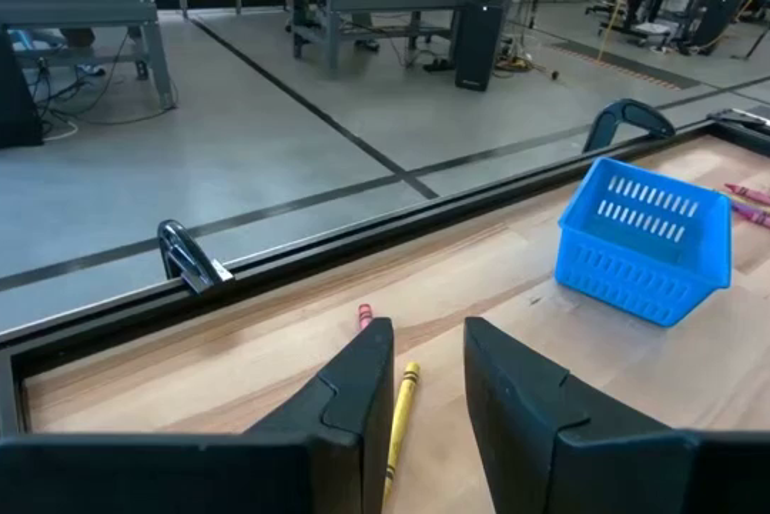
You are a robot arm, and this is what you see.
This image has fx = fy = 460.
If your gaze crosses the photo side to side and lands on the black frame rail near (10, 356) later than the yellow crayon near (409, 377), which edge is it heading toward, right or left? -> Left
Would the test x > width / 2 evaluate to true for the black frame rail near (10, 356)? -> No
